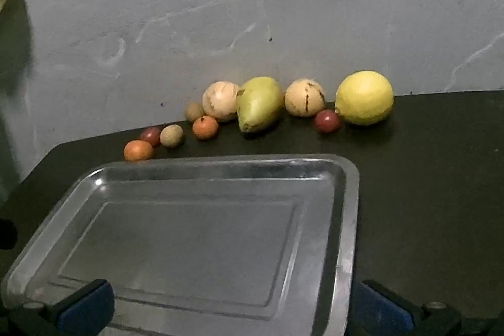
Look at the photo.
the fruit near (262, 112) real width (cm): 5.3
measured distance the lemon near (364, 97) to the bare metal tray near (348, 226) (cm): 15.1
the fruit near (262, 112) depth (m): 0.389
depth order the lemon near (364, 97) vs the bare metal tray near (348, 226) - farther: lemon
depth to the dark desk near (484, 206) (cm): 24.6
